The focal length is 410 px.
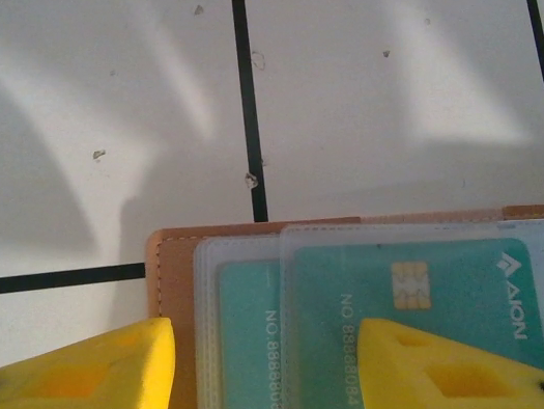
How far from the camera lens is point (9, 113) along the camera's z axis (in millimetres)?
103

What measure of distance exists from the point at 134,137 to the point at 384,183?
0.072 metres

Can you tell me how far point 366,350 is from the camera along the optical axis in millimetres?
89

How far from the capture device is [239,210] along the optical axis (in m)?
0.111

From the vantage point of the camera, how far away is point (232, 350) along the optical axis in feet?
0.307

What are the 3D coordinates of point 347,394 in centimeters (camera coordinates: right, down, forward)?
(1.7, 4.2, 9.3)

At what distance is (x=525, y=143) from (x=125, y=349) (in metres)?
0.128

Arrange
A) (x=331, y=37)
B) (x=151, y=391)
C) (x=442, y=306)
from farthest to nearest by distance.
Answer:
1. (x=331, y=37)
2. (x=442, y=306)
3. (x=151, y=391)

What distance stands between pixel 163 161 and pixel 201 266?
0.031m

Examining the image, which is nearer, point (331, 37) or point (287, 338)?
point (287, 338)

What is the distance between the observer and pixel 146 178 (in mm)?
108

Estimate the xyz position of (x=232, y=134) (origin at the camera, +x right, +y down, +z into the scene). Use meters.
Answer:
(-0.011, -0.019, 0.113)

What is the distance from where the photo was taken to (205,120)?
0.112 m

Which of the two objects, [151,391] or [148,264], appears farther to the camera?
[148,264]

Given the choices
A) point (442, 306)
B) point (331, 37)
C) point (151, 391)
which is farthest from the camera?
point (331, 37)

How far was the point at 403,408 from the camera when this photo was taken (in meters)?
0.069

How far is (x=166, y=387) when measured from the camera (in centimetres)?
9.0

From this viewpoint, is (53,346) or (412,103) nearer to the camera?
(53,346)

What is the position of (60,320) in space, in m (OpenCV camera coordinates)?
(-0.052, 0.029, 0.100)

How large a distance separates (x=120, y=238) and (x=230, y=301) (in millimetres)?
34

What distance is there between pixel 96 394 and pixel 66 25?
0.315 ft

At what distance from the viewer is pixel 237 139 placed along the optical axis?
0.114m

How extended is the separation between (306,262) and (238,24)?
0.234 ft
